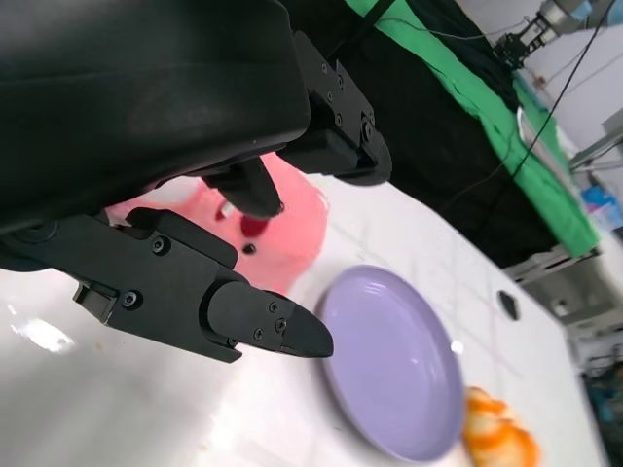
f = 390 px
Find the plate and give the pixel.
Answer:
[389, 361]
